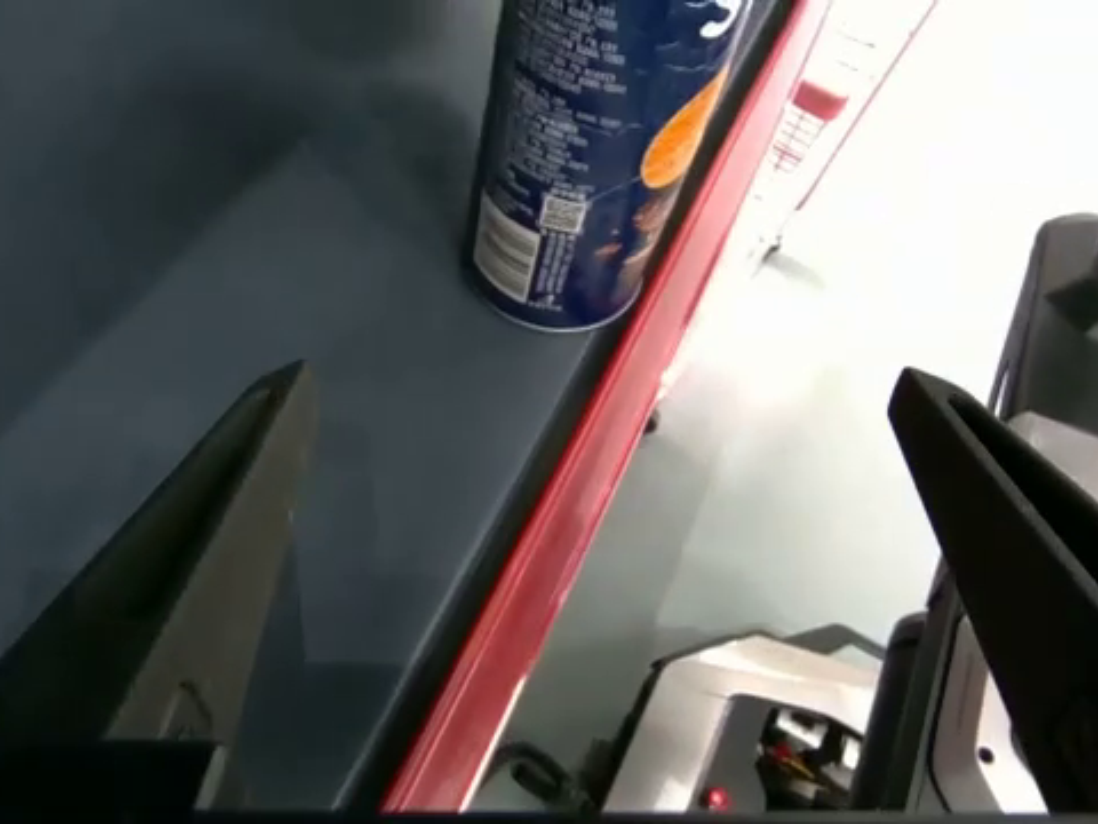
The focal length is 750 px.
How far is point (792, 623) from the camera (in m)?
1.207
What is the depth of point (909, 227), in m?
1.723
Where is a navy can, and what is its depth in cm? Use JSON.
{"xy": [611, 65], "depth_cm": 18.1}
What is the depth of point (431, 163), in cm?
29.1
